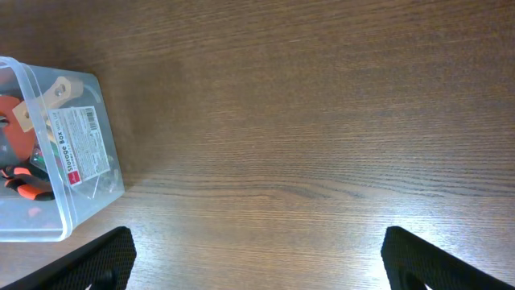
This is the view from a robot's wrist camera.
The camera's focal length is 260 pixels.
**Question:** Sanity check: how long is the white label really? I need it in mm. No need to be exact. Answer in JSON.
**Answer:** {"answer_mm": 80}

